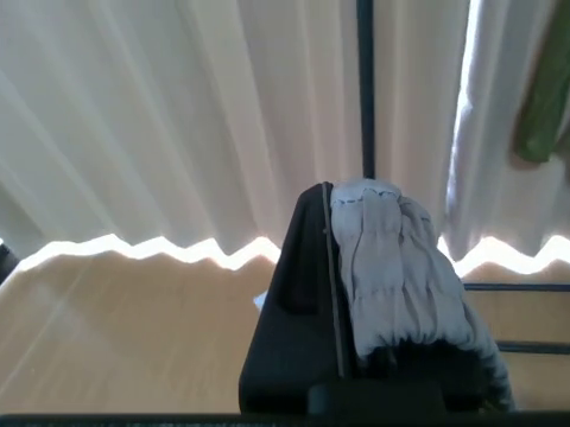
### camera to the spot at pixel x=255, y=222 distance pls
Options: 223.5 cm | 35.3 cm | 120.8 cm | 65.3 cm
120.8 cm

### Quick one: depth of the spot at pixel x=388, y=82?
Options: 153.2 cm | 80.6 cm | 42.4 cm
80.6 cm

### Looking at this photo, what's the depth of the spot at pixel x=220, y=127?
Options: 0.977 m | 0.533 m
0.977 m

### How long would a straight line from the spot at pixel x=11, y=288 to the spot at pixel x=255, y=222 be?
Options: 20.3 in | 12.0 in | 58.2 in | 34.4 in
34.4 in

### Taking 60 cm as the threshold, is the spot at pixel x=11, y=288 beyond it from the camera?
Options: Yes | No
Yes

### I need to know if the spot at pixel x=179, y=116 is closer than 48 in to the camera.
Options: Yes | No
Yes

